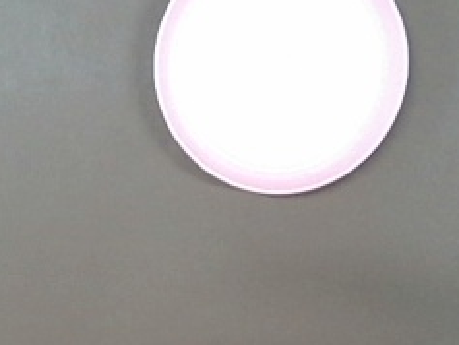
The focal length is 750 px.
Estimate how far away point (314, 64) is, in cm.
60.2
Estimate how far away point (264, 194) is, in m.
0.629
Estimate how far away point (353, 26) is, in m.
0.596
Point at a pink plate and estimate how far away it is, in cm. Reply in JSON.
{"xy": [279, 66], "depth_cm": 60.3}
